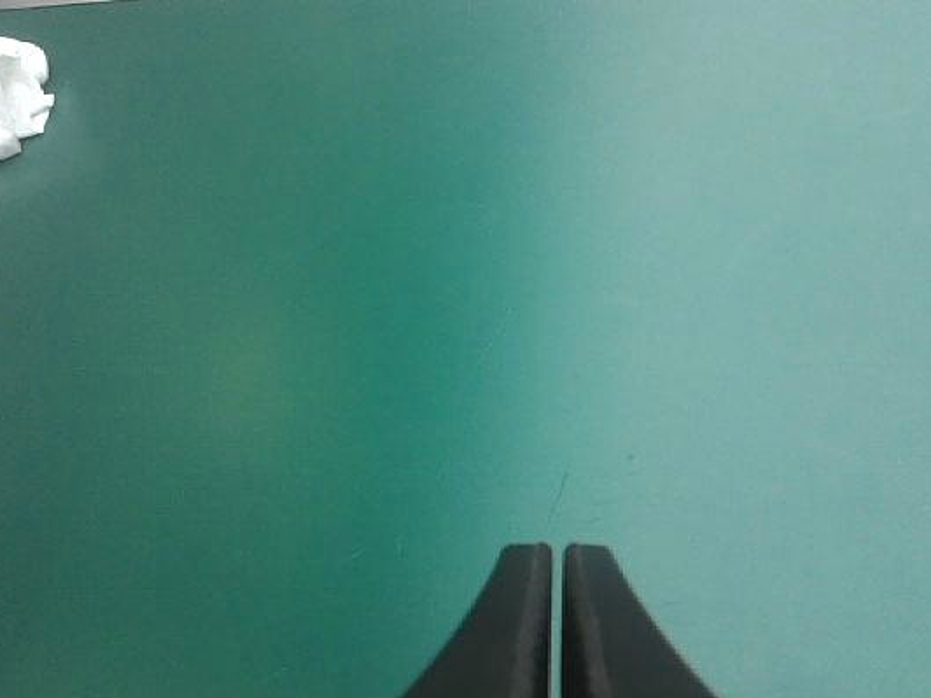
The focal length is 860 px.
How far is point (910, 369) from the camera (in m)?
0.44
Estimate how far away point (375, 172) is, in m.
0.57
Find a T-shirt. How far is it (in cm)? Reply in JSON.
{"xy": [16, 84], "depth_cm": 63.4}
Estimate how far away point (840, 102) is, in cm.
53.4
